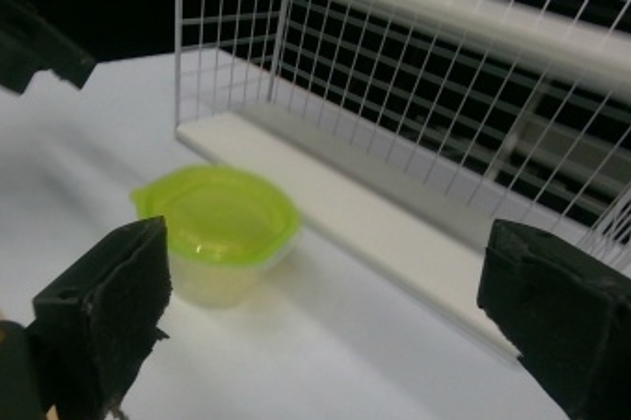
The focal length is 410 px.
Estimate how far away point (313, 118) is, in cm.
53.7
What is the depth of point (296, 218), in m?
0.278
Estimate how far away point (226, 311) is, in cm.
28.4
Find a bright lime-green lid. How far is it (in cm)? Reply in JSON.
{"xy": [231, 216], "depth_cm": 28.1}
